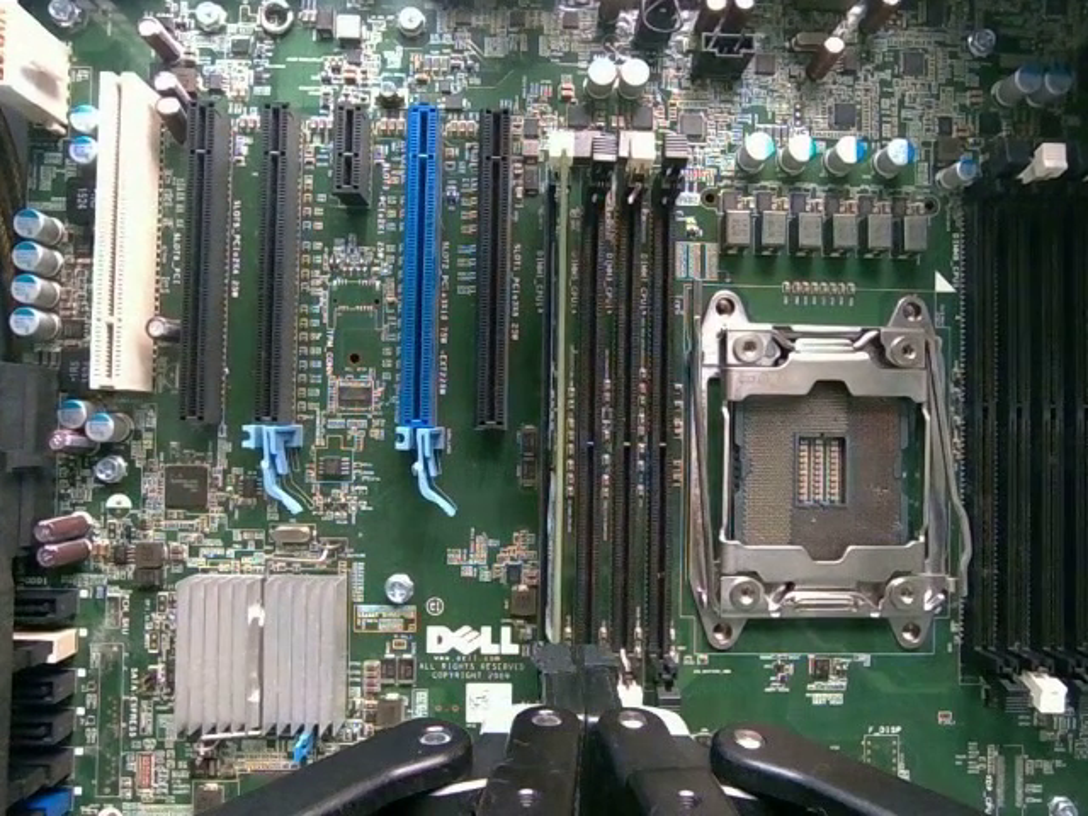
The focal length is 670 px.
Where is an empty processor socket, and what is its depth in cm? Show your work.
Pixel: (825, 458)
Edges: (820, 325), (820, 617)
Size in the image = 617 - 325 = 292 px
True size: about 8.5 cm
Depth = focal length * true size / size in the image = 670 * 8.5 / 292 = 19.5 cm
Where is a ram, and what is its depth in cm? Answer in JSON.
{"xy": [556, 427], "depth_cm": 19.1}
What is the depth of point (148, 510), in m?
0.192
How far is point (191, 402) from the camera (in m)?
0.185
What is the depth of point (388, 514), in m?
0.194
